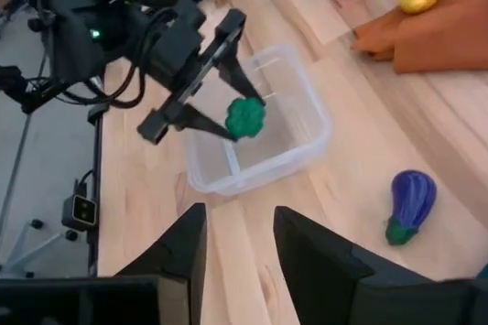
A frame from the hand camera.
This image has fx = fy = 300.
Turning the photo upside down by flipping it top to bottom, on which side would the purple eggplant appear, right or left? right
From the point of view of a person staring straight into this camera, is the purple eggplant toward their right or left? left
